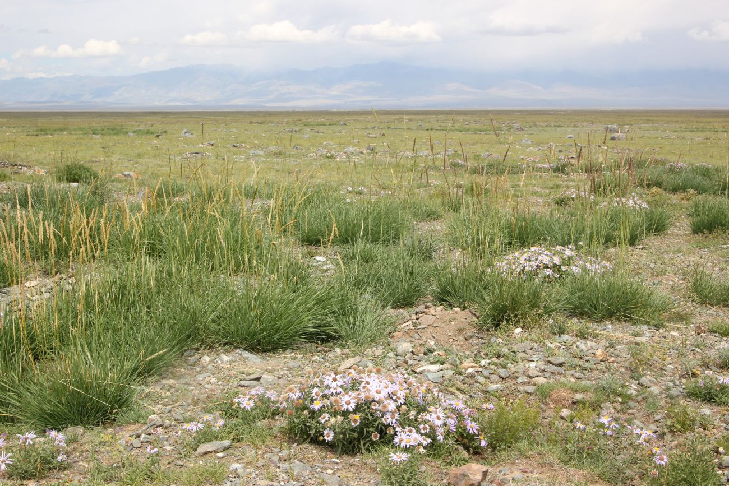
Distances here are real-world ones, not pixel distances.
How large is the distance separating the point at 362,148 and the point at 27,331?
2157cm

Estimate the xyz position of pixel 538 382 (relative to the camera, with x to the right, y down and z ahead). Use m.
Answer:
(1.26, 1.01, 3.93)

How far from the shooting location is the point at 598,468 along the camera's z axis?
301cm

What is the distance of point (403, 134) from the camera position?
123 feet

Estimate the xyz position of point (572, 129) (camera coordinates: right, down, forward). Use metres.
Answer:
(20.24, -11.06, 52.66)

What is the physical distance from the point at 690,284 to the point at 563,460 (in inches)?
143

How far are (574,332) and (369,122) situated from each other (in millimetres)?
67075

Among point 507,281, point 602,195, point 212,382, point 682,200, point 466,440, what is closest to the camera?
point 466,440

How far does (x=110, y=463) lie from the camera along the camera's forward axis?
9.53 ft

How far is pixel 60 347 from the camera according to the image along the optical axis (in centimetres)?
379

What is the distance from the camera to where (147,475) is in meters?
2.78

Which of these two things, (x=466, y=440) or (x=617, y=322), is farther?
(x=617, y=322)

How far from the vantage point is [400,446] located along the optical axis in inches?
115

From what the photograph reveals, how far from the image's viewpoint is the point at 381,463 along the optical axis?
2.90 metres

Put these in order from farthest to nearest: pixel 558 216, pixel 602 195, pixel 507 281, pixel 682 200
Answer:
pixel 682 200
pixel 558 216
pixel 602 195
pixel 507 281

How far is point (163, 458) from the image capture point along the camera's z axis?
2971 mm

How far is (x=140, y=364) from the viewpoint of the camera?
12.1 ft

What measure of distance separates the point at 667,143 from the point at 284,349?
3294 cm

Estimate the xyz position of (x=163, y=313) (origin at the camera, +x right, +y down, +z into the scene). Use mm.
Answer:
(-1572, 552, 4238)

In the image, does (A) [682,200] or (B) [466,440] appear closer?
(B) [466,440]

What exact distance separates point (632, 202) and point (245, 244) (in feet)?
21.7

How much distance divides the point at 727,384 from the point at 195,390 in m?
3.66

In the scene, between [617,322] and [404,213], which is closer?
[617,322]
